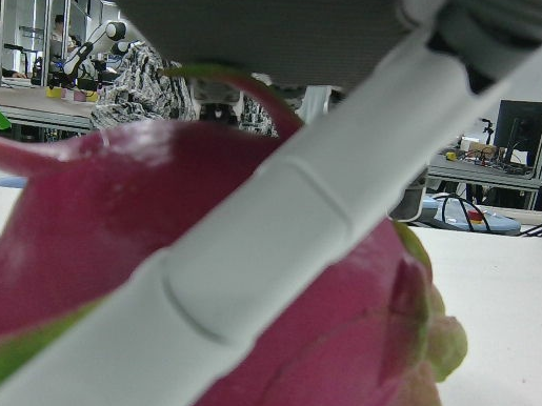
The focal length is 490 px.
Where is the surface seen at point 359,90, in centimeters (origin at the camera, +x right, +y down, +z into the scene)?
(1.3, -1.7, 7.2)

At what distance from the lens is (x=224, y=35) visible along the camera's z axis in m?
0.090

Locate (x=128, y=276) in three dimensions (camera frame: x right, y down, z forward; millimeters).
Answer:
(-28, 14, 98)

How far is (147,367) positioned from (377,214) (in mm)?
36

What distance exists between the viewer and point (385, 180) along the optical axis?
0.067 meters

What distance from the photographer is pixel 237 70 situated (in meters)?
0.101

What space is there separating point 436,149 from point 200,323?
42 millimetres

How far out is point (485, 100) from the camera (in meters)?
0.073

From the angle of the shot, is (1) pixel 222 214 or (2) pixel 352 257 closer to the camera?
(1) pixel 222 214

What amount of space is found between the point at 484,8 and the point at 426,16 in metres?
0.011

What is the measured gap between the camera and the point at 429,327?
124 millimetres

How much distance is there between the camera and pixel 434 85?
0.068m

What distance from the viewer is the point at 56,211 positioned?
107mm

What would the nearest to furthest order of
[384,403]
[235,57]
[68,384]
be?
1. [68,384]
2. [235,57]
3. [384,403]

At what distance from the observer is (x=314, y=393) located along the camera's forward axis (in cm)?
10.9

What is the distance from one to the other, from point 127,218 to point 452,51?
0.070 m

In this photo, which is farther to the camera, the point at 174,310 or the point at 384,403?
the point at 384,403

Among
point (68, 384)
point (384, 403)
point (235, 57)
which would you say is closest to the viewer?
point (68, 384)

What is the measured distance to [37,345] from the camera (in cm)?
8.8

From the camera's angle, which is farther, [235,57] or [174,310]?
[235,57]

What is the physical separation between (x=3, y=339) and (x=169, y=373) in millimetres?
46

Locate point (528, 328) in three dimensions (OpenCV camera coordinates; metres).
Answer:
(0.160, 0.078, 0.294)

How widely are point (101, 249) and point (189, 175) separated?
2.4 cm
